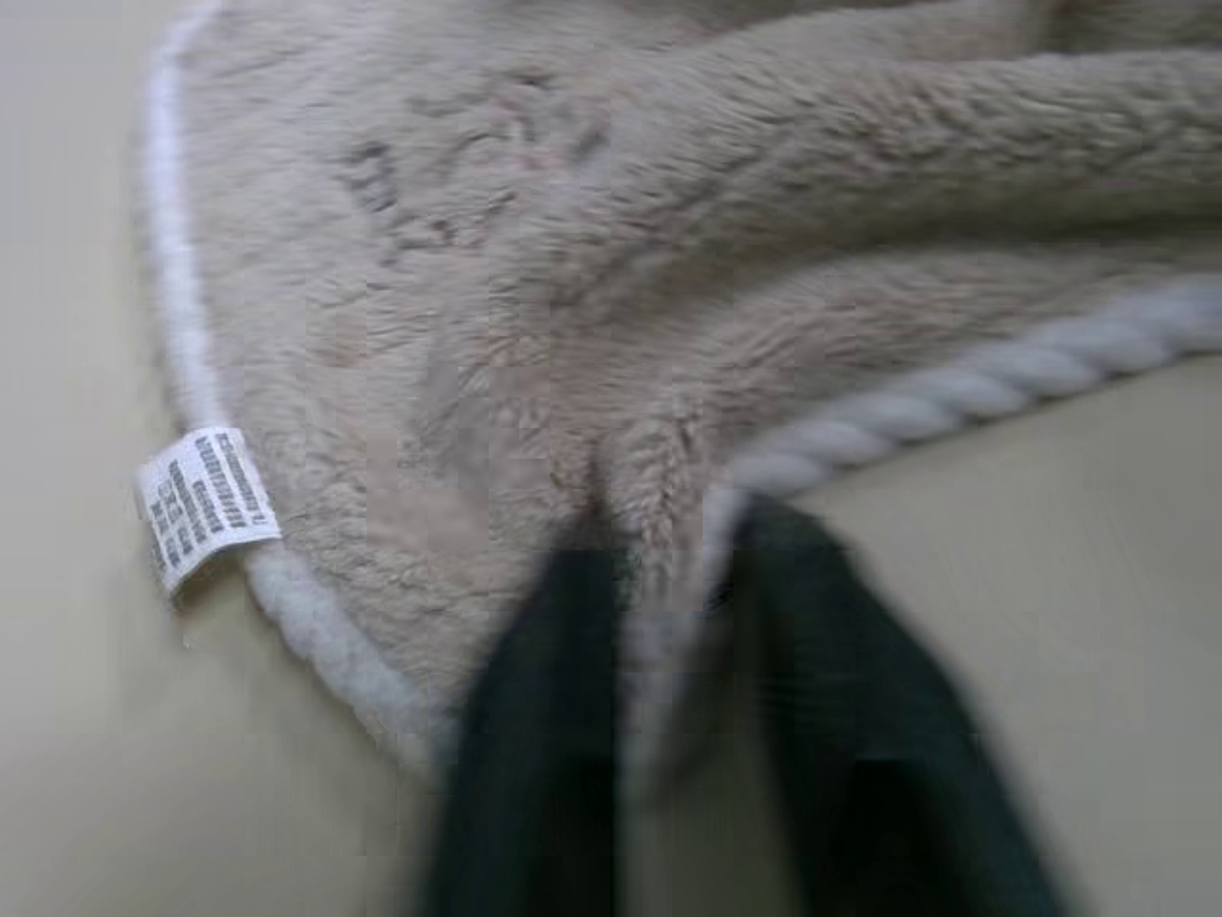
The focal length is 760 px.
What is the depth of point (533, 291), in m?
0.100
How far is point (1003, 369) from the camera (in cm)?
9.4
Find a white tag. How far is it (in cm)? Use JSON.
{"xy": [209, 505], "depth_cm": 10.1}
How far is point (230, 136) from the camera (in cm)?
14.3
